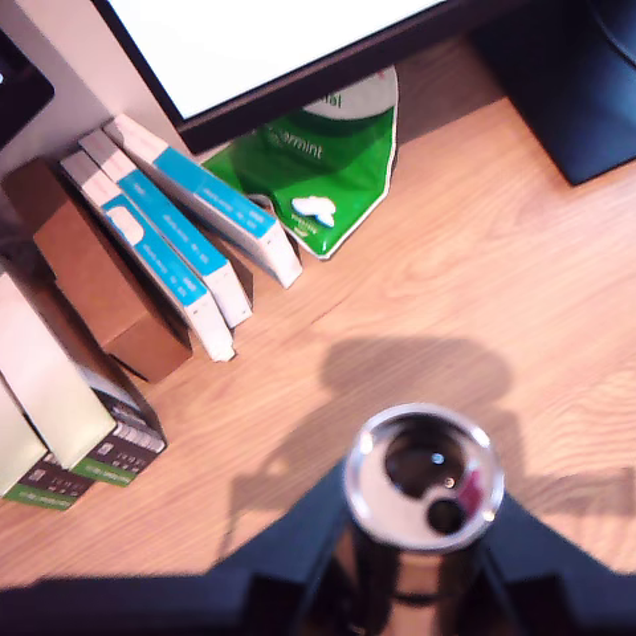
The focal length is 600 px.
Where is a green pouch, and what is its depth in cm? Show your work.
Position in the image: (326, 164)
Edges: (272, 205), (395, 70)
Size in the image = √((395 - 272)² + (205 - 70)²) = 183 px
Physical size ≈ 10.8 cm
Depth = focal length × physical size / size in the image = 600 × 10.8 / 183 = 35.4 cm
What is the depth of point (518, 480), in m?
0.294
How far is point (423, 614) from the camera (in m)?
0.075
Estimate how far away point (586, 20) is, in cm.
40.1
